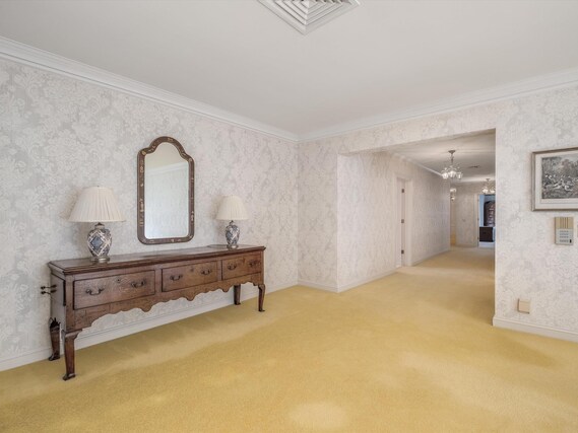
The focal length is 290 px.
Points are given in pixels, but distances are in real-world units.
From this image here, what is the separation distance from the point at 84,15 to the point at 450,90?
11.0 ft

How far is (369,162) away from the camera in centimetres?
530

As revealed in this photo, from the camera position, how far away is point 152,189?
312cm

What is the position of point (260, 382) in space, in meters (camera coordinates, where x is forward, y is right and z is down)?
(2.08, -0.20, 1.20)

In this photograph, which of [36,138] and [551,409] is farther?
[36,138]

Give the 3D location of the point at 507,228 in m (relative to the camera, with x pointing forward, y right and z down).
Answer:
(3.05, 2.33, 0.13)

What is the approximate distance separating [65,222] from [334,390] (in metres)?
2.64

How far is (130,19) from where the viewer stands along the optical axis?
205 centimetres

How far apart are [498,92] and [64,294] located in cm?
441

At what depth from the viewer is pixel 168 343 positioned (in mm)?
2764

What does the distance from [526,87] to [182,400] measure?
4121 mm

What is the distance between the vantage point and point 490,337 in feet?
9.23

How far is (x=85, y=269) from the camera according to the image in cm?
219

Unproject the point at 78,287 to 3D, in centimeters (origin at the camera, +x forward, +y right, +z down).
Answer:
(218, -157, 53)

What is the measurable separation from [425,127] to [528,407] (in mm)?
2912

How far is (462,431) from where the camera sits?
158cm

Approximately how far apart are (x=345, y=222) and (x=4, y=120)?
13.3 ft

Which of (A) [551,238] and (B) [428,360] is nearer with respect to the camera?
(B) [428,360]

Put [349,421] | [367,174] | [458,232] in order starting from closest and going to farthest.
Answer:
1. [349,421]
2. [367,174]
3. [458,232]

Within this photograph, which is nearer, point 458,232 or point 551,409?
point 551,409

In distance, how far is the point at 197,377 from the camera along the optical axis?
2161 millimetres

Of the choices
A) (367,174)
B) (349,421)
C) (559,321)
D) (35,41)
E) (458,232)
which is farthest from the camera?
(458,232)

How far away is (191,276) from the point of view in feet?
9.41
